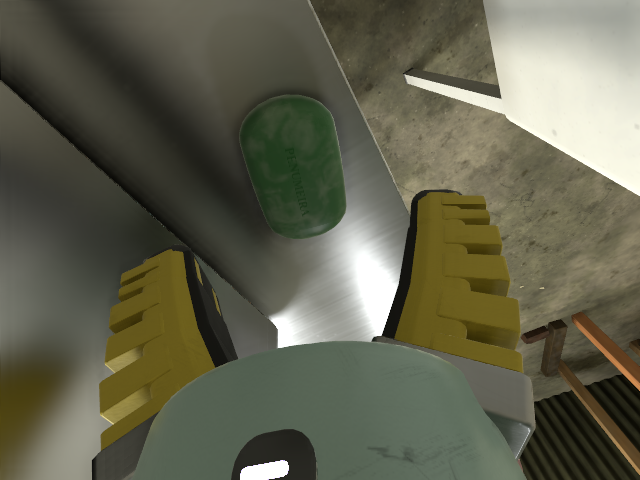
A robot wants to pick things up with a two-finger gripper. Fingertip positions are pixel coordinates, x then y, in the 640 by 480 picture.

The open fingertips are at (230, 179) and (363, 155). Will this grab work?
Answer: Yes

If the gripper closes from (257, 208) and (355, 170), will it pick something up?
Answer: Yes

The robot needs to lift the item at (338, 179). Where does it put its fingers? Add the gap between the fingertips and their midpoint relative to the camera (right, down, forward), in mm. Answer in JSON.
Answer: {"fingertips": [[238, 179], [356, 154]], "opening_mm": 77, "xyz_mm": [-15, -46, 187]}

